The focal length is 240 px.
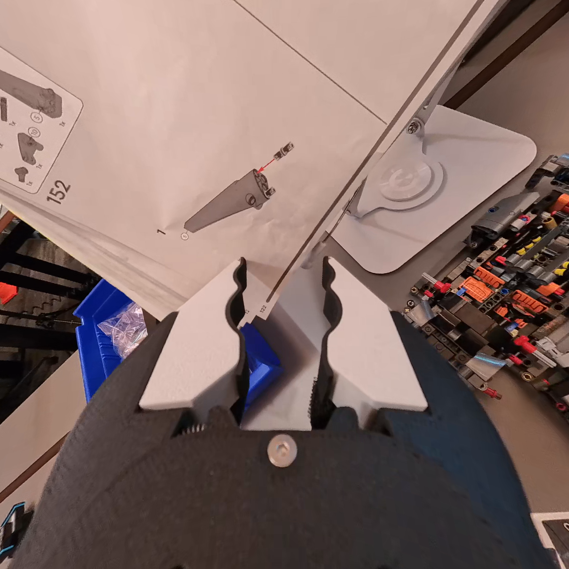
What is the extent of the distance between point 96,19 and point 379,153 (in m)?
0.146

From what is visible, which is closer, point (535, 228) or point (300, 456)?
point (300, 456)

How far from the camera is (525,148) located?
0.869ft

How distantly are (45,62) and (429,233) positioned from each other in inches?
13.08

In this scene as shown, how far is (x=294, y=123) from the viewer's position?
122mm

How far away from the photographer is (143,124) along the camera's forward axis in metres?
0.123

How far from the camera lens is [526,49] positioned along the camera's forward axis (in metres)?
0.305

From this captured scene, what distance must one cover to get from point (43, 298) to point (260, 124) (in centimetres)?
323.5

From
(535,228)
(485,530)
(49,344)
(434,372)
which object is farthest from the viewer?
(49,344)

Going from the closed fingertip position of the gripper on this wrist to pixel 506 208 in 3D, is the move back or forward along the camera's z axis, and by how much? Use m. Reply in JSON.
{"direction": "forward", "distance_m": 0.066}

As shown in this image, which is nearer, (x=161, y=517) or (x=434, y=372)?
(x=161, y=517)

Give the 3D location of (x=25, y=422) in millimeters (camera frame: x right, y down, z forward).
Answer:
(-573, 305, 528)

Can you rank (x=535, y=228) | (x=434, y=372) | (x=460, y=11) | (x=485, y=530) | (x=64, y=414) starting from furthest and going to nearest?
1. (x=64, y=414)
2. (x=535, y=228)
3. (x=460, y=11)
4. (x=434, y=372)
5. (x=485, y=530)

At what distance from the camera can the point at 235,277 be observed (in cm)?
11.4

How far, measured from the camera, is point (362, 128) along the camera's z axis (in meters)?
0.120

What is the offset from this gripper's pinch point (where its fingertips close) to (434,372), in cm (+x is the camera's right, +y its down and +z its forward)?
(4.3, 4.1, -8.3)

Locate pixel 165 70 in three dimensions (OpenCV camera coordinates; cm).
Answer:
(-5.8, -10.4, 11.5)

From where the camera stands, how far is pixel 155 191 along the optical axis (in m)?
0.133

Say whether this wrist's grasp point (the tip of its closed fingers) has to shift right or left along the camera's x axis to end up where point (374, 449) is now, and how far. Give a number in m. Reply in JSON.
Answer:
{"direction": "right", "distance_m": 0.018}

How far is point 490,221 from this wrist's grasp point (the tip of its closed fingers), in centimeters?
20.6

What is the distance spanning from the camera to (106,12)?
10.9 centimetres

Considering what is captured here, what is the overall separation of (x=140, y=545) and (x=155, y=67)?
0.556ft

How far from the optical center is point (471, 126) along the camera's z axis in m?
0.299

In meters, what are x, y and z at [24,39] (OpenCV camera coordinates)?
(-0.119, -0.112, 0.109)

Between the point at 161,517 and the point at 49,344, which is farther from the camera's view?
the point at 49,344

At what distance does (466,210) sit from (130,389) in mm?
341

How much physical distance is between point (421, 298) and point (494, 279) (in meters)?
0.060
